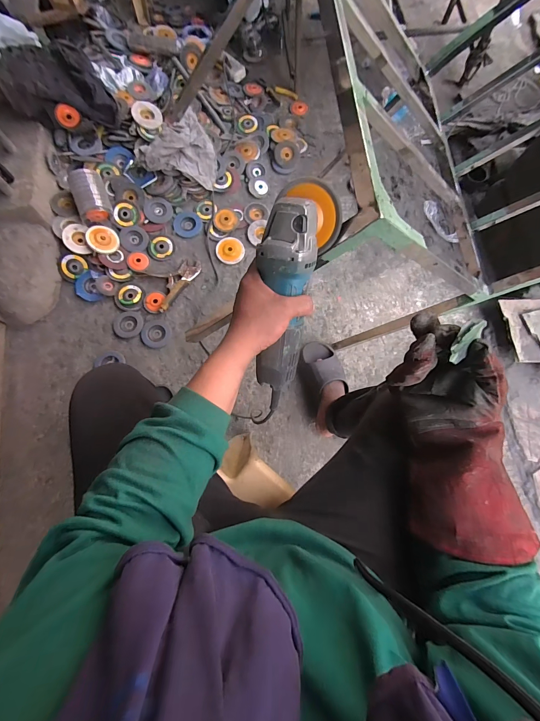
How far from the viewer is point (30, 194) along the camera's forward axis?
0.952m

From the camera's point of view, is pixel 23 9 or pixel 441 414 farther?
pixel 23 9

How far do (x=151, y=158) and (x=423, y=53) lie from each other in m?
1.143

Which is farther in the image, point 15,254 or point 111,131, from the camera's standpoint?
point 111,131

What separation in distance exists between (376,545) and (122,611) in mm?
306

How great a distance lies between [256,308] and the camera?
1.216 feet

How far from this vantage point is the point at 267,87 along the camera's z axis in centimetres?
123.1

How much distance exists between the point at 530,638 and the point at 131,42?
5.968ft

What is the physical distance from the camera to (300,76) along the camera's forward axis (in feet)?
3.822

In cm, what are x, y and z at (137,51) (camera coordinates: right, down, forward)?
(-49.5, -115.4, 115.3)

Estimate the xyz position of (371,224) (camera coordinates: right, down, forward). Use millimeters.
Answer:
(121, -162, 373)

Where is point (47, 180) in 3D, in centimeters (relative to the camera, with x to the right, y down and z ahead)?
(-71.7, -58.0, 99.7)

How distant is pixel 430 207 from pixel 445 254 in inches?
6.76

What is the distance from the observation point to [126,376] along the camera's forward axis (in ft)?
1.663

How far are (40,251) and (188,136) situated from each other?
0.608 meters

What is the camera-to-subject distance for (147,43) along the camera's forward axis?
114.8 centimetres

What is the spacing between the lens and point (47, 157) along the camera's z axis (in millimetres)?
996

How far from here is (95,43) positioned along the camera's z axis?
3.689 ft

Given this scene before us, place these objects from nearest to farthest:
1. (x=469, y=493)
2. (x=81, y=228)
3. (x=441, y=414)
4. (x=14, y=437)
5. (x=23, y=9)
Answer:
(x=469, y=493), (x=441, y=414), (x=14, y=437), (x=81, y=228), (x=23, y=9)

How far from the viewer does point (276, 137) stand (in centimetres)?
114.9

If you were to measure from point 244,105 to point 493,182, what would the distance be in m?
0.959

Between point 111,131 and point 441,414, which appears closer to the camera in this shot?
point 441,414

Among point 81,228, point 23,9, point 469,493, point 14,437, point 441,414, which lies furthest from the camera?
point 23,9
